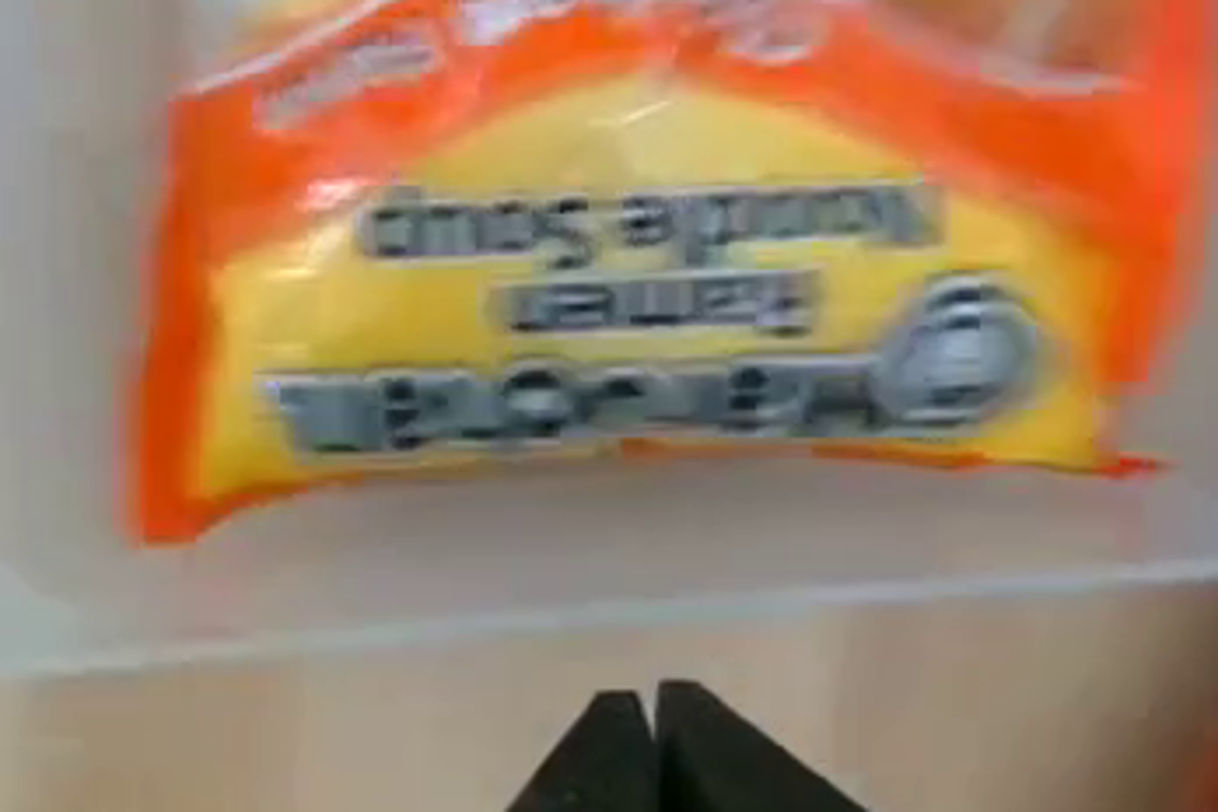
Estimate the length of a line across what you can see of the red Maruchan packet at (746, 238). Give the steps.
Real size ≈ 13.3 cm
Edge pixels: (155, 238), (1198, 238)
Size in pixels = 1198 - 155 = 1043 px
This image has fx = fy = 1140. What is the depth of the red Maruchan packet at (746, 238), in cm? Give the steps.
Depth = focal length · real size / size in pixels = 1140 · 13.3 / 1043 = 14.5 cm
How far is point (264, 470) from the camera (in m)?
0.14
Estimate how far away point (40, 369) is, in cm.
18.3
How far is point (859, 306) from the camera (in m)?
0.14
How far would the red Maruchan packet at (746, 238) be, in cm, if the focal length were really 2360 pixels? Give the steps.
Depth = focal length · real size / size in pixels = 2360 · 13.3 / 1043 = 30.1 cm
